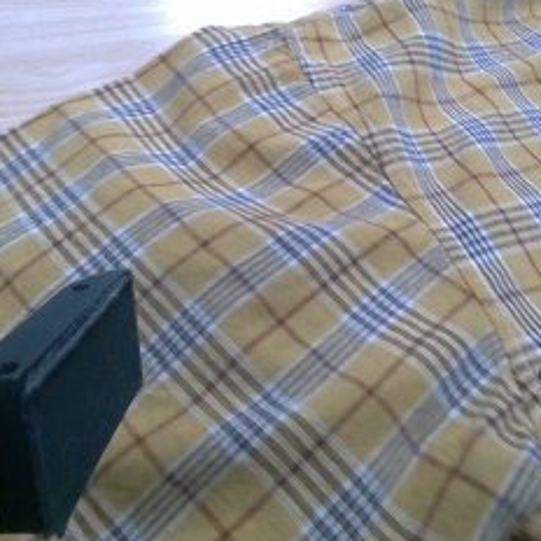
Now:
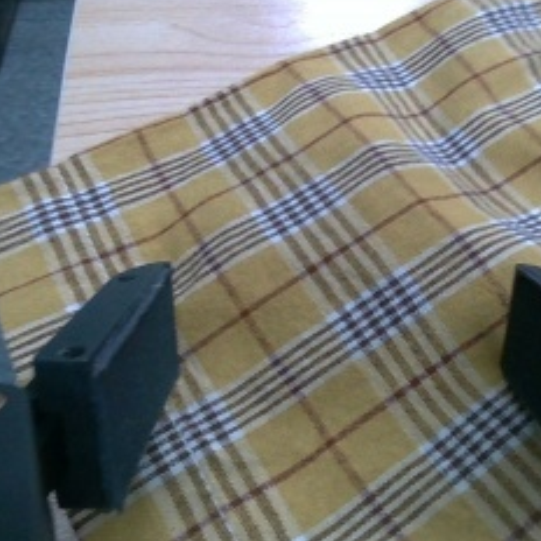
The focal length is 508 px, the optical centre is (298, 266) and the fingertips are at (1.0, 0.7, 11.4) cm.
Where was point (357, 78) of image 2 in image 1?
[113, 111]
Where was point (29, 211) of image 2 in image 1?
out of view
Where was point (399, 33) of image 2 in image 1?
[150, 73]
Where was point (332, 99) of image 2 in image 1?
[87, 127]
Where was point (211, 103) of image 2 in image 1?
out of view
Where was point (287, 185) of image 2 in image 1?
[47, 192]
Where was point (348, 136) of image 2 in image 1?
[93, 151]
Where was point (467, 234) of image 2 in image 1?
[170, 203]
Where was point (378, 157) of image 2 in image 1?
[113, 162]
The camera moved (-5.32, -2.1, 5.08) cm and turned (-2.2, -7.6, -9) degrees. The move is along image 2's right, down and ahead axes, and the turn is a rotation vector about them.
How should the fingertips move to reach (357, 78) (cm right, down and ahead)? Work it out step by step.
Match in image 1: (113, 111)
Lens distortion: small
Without the rotation = (113, 111) rotated by (2.2, 7.6, 9) degrees = (211, 74)
Shift in x = 211 − 357 = -146 px
Pixels from centre = 211 − 298 = -87 px
Depth = (focal length × move right − pixels from centre × move ahead) / shift = (508 × (-5.32) − (-87) × 5.08) / (-146) = (-2702.56 − (-441.96)) / (-146) = -2260.6 / (-146) = 15.5 cm
Right of the camera = (x − centre x) × depth / focal length = (357 − 298) × 15.5 / 508 = 1.8 cm
Down from the camera = (y − centre y) × depth / focal length = (78 − 266) × 15.5 / 508 = -5.7 cm
Offset = (right, down, depth) − fingertips = (1.8, -5.7, 15.5) − (1.0, 0.7, 11.4) = (0.8, -6.4, 4.1) cm
Between the fingers? no
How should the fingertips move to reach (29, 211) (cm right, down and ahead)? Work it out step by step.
Match in image 1: out of view, so can't triangulate
Depth ≈ 12.3 cm
Right of the camera = (x − centre x) × depth / focal length = (29 − 298) × 12.3 / 508 = -6.5 cm
Down from the camera = (y − centre y) × depth / focal length = (211 − 266) × 12.3 / 508 = -1.3 cm
Offset = (right, down, depth) − fingertips = (-6.5, -1.3, 12.3) − (1.0, 0.7, 11.4) = (-7.5, -2.0, 0.9) cm
Between the fingers? no
